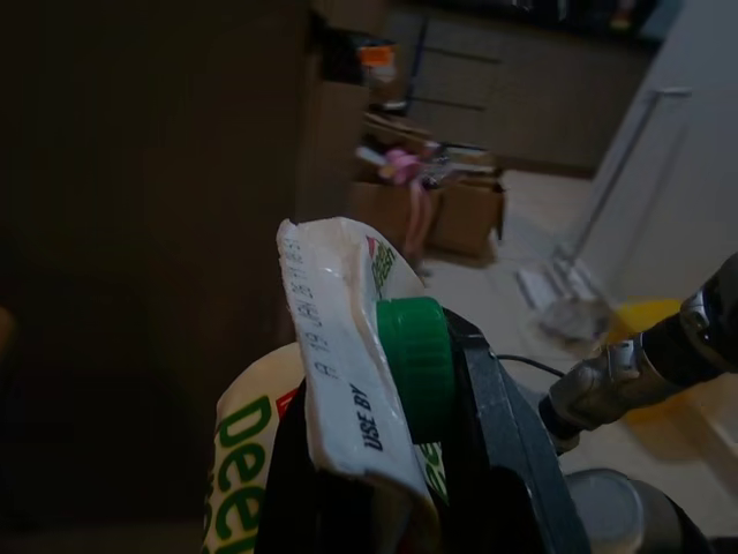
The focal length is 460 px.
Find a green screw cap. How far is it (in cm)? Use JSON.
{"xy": [418, 359], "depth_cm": 7.7}
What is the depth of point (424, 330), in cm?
7.9
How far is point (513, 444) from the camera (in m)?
0.065
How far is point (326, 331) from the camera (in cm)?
6.9
